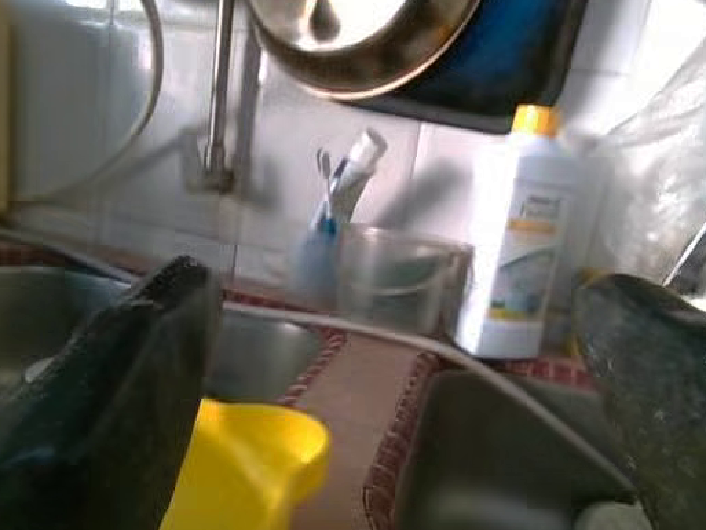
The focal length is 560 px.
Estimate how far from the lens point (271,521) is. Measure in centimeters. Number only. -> 15.4
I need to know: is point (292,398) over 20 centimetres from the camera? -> Yes
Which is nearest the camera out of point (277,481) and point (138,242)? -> point (277,481)
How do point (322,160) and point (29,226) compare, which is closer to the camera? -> point (322,160)
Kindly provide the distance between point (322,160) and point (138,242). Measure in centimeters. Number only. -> 30.7
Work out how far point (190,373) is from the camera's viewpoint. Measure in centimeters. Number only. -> 8.1
